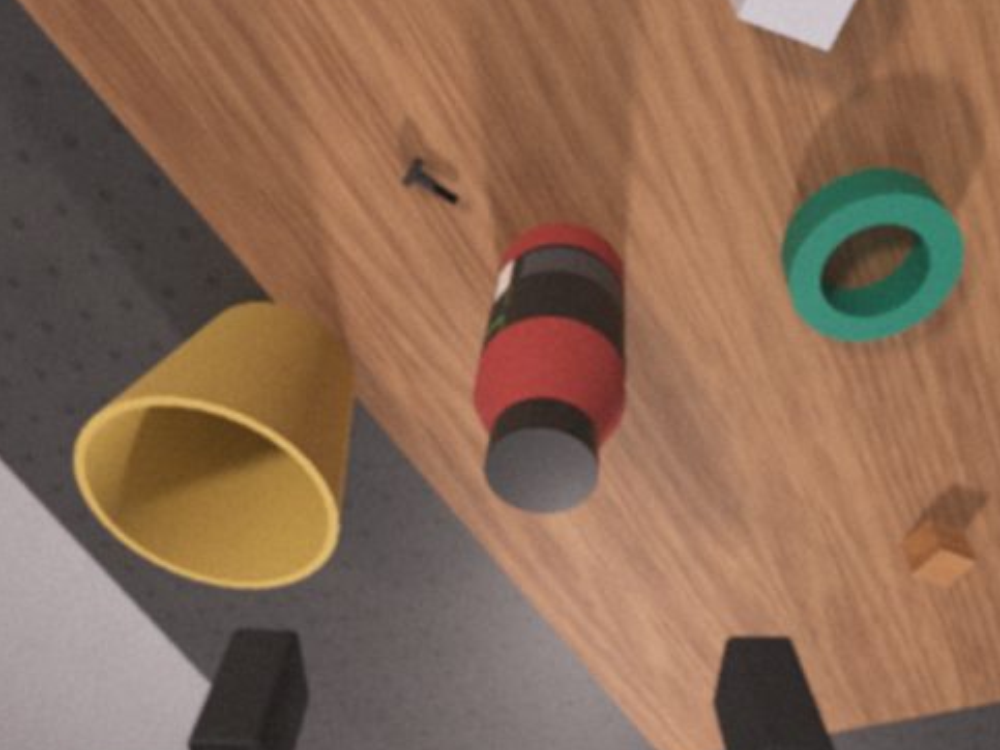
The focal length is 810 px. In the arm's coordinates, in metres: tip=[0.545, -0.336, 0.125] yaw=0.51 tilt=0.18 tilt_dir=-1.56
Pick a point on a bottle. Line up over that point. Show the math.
Bottle: at (551, 367)
Spot straight below the gripper: (567, 182)
Error right in the picture ≈ 0.000 m
Error up in the picture ≈ -0.018 m
Picture right, in the arm's axes = (cos(yaw), sin(yaw)) = (cos(0.51), sin(0.51)) = (0.873, 0.488)
Picture up, in the arm's axes = (-sin(yaw), cos(yaw)) = (-0.488, 0.873)
Move = error right · picture right + error up · picture up = 0.000 · (0.873, 0.488) + (-0.018) · (-0.488, 0.873) = (0.009, -0.016) m
Target = tip + move = (0.545, -0.336) + (0.009, -0.016) = (0.554, -0.352) m
Distance to move = √(0.009² + (-0.016)²) = 0.018 m
Lined up before the move (within 0.02 m)? 0.018 < 0.02, so yes
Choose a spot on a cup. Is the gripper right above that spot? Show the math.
Cup: at (220, 467)
Spot straight below the gripper: (567, 182)
Error right in the picture ≈ -0.129 m
Error up in the picture ≈ -0.108 m
Picture right, in the arm's axes = (cos(yaw), sin(yaw)) = (cos(0.51), sin(0.51)) = (0.873, 0.488)
Picture up, in the arm's axes = (-sin(yaw), cos(yaw)) = (-0.488, 0.873)
Move = error right · picture right + error up · picture up = -0.129 · (0.873, 0.488) + (-0.108) · (-0.488, 0.873) = (-0.060, -0.157) m
Target = tip + move = (0.545, -0.336) + (-0.060, -0.157) = (0.485, -0.493) m
Distance to move = √((-0.060)² + (-0.157)²) = 0.168 m
Lined up (within 0.02 m)? 0.168 ≥ 0.02, so no
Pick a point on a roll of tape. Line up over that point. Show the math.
Roll of tape: at (897, 289)
Spot straight below the gripper: (567, 182)
Error right in the picture ≈ 0.109 m
Error up in the picture ≈ -0.027 m
Picture right, in the arm's axes = (cos(yaw), sin(yaw)) = (cos(0.51), sin(0.51)) = (0.873, 0.488)
Picture up, in the arm's axes = (-sin(yaw), cos(yaw)) = (-0.488, 0.873)
Move = error right · picture right + error up · picture up = 0.109 · (0.873, 0.488) + (-0.027) · (-0.488, 0.873) = (0.108, 0.030) m
Target = tip + move = (0.545, -0.336) + (0.108, 0.030) = (0.653, -0.306) m
Distance to move = √(0.108² + 0.030²) = 0.112 m
Lined up before the move (within 0.02 m)? 0.112 ≥ 0.02, so no
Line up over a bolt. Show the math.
Bolt: at (427, 181)
Spot straight below the gripper: (567, 182)
Error right in the picture ≈ -0.044 m
Error up in the picture ≈ 0.001 m
Picture right, in the arm's axes = (cos(yaw), sin(yaw)) = (cos(0.51), sin(0.51)) = (0.873, 0.488)
Picture up, in the arm's axes = (-sin(yaw), cos(yaw)) = (-0.488, 0.873)
Move = error right · picture right + error up · picture up = -0.044 · (0.873, 0.488) + 0.001 · (-0.488, 0.873) = (-0.039, -0.021) m
Target = tip + move = (0.545, -0.336) + (-0.039, -0.021) = (0.506, -0.357) m
Distance to move = √((-0.039)² + (-0.021)²) = 0.044 m
Lined up before the move (within 0.02 m)? 0.044 ≥ 0.02, so no
